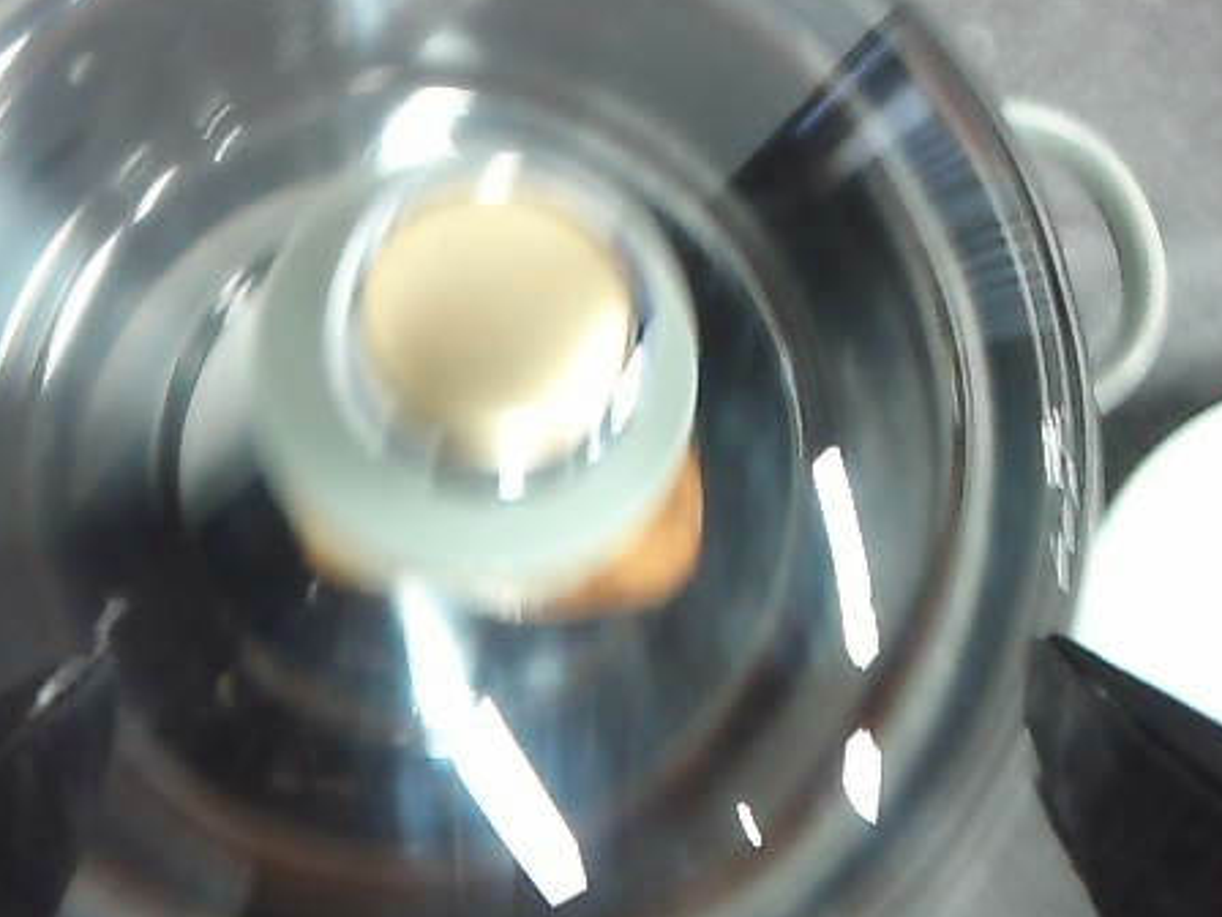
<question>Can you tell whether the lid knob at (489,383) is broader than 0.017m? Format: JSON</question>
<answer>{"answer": true}</answer>
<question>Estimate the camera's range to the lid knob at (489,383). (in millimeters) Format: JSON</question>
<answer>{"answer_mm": 171}</answer>
